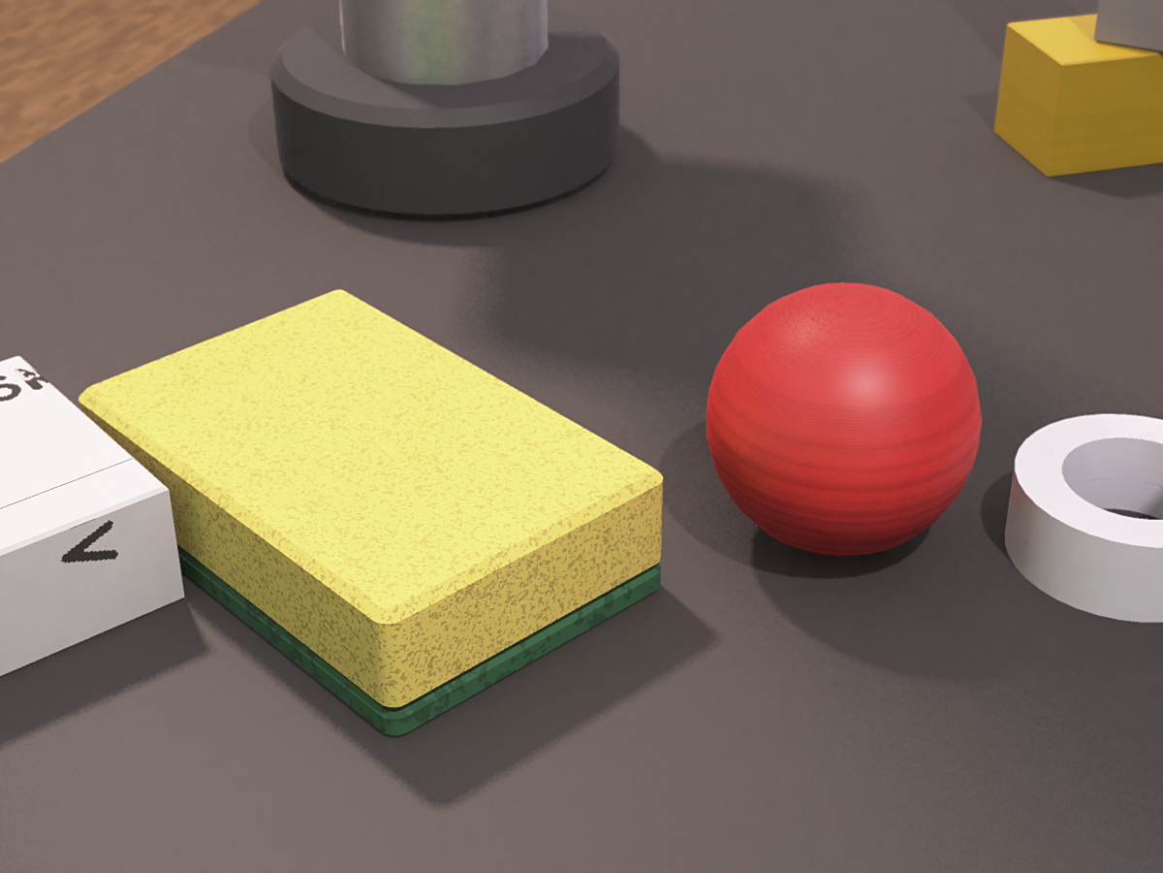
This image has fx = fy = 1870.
### between the sponge at column 385, row 503 and point column 978, row 92 which is further from camera
Tell me briefly.
Point column 978, row 92 lies farther out.

### between point column 624, row 224 and point column 414, row 528 which is further from camera
Tell me briefly.
Point column 624, row 224 lies farther out.

### between point column 566, row 358 and point column 750, row 449 which is further from camera
Tell me briefly.
Point column 566, row 358 lies farther out.

### Is the ball at column 843, row 419 at less than 200 millimetres from the camera? (Y/N)
N.

### What's the range from the camera to point column 468, row 446? No need to be exact. Tell me briefly.
It's roughly 392 millimetres from the lens.

### Estimate the real-world distance between point column 414, row 528 and the ball at column 843, row 419. No need to be exact. Tell me briefly.
Roughly 88 millimetres in a straight line.

